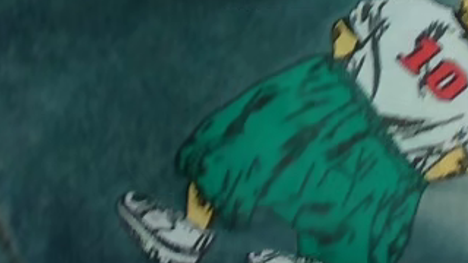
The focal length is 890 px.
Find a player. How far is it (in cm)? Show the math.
Pixel: (335, 143)
Opposite edges: (289, 69), (410, 228)
Span in pixels = √((410 − 289)² + (228 − 69)²) = 200 px
Actual span ≈ 5.2 cm
Depth = focal length × actual span / span in pixels = 890 × 5.2 / 200 = 23.1 cm
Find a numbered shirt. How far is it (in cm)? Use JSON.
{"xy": [439, 89], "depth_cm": 25.3}
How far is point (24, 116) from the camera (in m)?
0.20
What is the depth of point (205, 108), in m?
0.22
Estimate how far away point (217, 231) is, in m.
0.21
